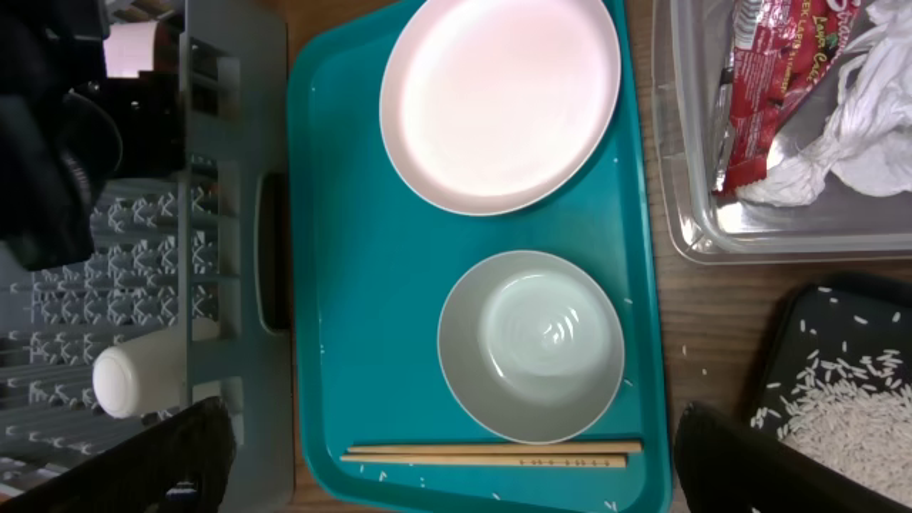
Need to align with the plate at (499, 99): what's my horizontal and vertical correction? Give it in centimetres.
Answer:
3.4 cm right, 3.3 cm up.
In the wrist cam, what up/down offset separates the end effector's pointing axis from the chopsticks at (492, 455)? Give it in centimetres.
Answer:
20.5 cm down.
In the approach direction, what's the distance between the fingertips and the plate at (499, 99)? Give it in centimetres.
Answer:
29.6 cm.
How far laterally do the gripper fingers have to travel to be aligned with the white cup at (138, 378)? Give it in centimetres.
Answer:
24.4 cm left.
Need to align with the red wrapper at (777, 71): what's my horizontal and vertical correction? Give it in centimetres.
Answer:
17.9 cm right, 5.8 cm up.
Lateral offset, tool tip to the tissue at (854, 143)? Give it in centimetres.
Answer:
20.6 cm right.
Quick check: fingertips to the chopsticks at (492, 455), along the approach axis, how far? Give it in centimetres.
Answer:
17.7 cm.
vertical offset of the tissue at (854, 143) from the tool axis in the gripper frame? Give it in centimetres.
Answer:
2.6 cm up.
